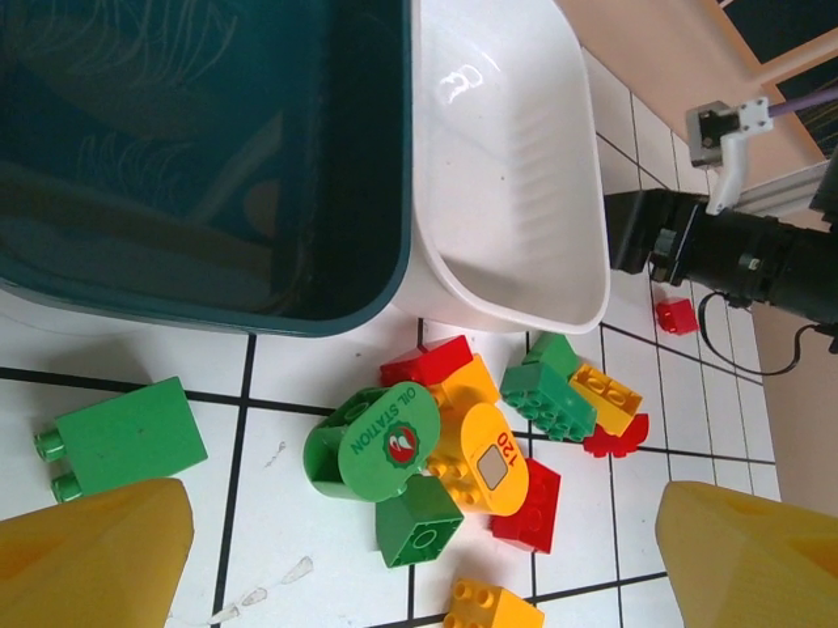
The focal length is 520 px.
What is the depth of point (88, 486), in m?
0.159
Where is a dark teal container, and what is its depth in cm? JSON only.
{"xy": [204, 153], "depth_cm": 23.7}
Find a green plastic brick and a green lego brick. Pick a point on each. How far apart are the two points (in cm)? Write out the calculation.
Green plastic brick: pixel (545, 399), depth ≈ 32.3 cm
Green lego brick: pixel (417, 522), depth ≈ 23.6 cm
Difference across the image ≈ 9.1 cm
Depth difference = 32.3 - 23.6 = 8.7 cm
Total distance = √(difference across the image² + depth difference²) = √(9.1² + 8.7²) = 12.6 cm
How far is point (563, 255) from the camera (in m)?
0.349
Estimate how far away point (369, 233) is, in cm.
22.7
